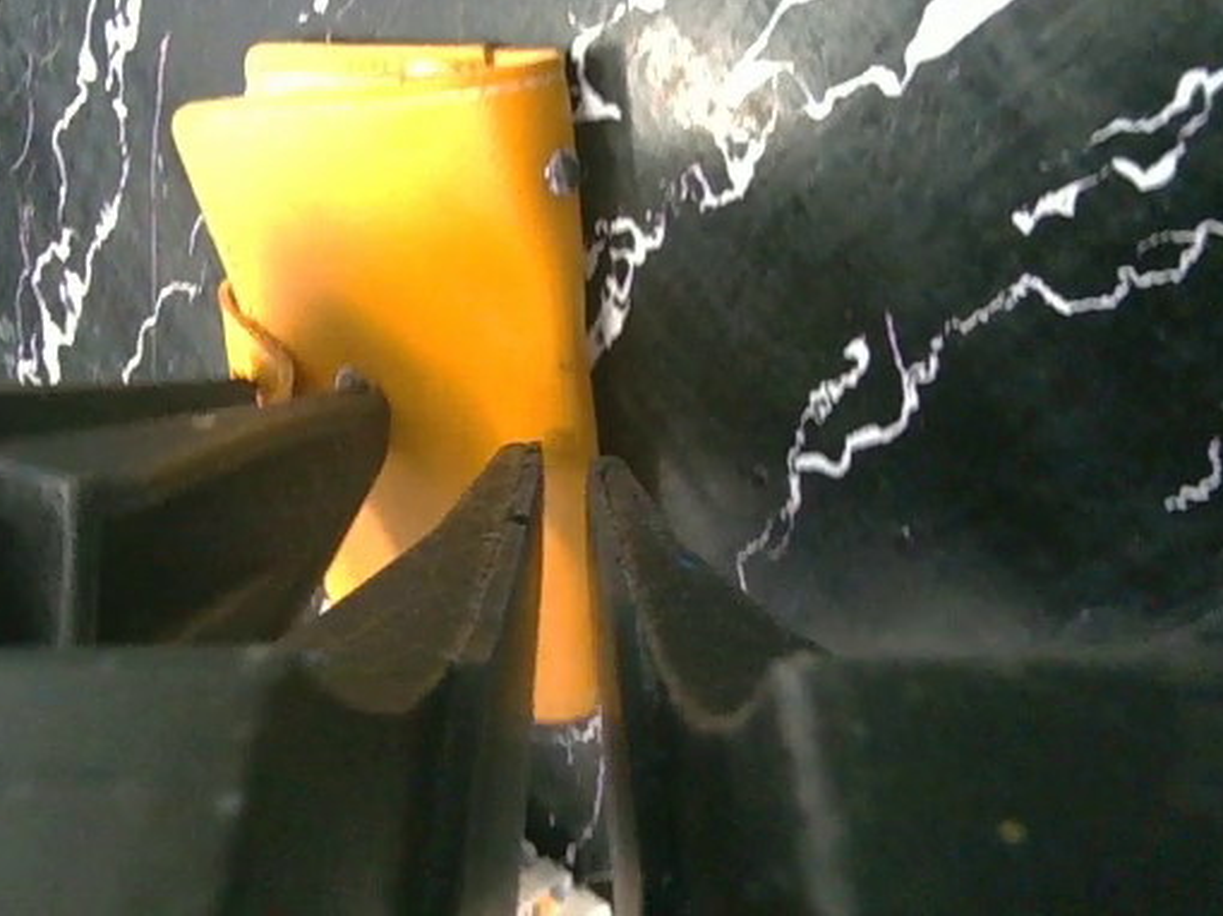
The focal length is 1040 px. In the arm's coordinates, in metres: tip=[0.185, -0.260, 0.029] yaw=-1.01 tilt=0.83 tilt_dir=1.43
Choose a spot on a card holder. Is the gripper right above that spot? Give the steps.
Card holder: at (406, 245)
Where the gripper would land: (594, 453)
Offset right in the picture ≈ -0.029 m
Offset up in the picture ≈ 0.029 m
Picture right, in the arm's axes = (cos(yaw), sin(yaw)) = (cos(-1.01), sin(-1.01)) = (0.532, -0.847)
Picture up, in the arm's axes = (-sin(yaw), cos(yaw)) = (0.847, 0.532)
Move = offset right × picture right + offset up × picture up = -0.029 × (0.532, -0.847) + 0.029 × (0.847, 0.532) = (0.009, 0.040) m
Target = tip + move = (0.185, -0.260) + (0.009, 0.040) = (0.194, -0.220) m
Length of the move = √(0.009² + 0.040²) = 0.041 m
Lined up (within 0.02 m)? 0.041 ≥ 0.02, so no
